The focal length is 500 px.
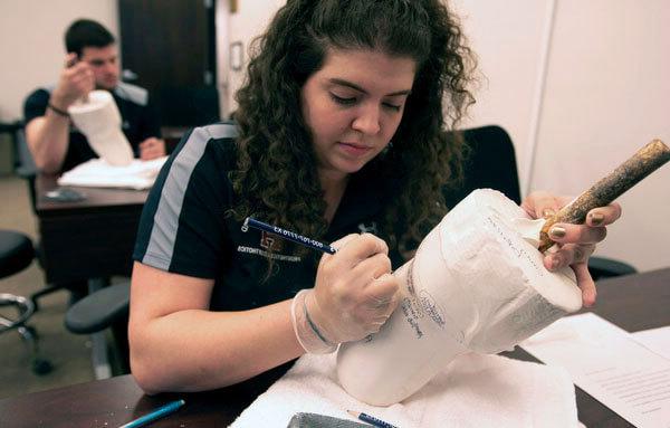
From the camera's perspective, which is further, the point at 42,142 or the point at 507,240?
the point at 42,142

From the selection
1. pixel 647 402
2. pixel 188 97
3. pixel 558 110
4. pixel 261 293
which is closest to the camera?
pixel 647 402

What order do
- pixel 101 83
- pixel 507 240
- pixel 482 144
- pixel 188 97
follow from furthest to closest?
pixel 188 97 → pixel 101 83 → pixel 482 144 → pixel 507 240

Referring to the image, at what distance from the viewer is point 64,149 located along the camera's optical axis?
6.81ft

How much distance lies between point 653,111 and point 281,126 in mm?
1324

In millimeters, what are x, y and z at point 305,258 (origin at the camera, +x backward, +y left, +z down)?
(-996, 59, 90)

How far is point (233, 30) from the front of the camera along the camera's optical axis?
15.7ft

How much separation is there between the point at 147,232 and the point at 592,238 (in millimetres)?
686

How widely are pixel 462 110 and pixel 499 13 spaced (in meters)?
1.21

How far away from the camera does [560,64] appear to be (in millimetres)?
1908

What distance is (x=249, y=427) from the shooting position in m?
0.63

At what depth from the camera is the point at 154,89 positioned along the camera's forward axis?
5000 millimetres

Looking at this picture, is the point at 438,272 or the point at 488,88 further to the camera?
the point at 488,88

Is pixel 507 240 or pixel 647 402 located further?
pixel 647 402

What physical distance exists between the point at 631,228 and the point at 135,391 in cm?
167

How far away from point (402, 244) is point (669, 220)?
1035mm

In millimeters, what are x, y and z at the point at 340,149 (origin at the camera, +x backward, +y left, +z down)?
(-908, -9, -118)

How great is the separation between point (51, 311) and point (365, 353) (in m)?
2.40

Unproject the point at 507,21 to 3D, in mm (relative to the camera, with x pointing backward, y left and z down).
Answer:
(-2076, -721, -803)

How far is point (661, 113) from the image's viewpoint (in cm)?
158

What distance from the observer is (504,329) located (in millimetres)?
582

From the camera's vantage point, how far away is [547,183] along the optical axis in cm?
204

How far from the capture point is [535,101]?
2.01 m
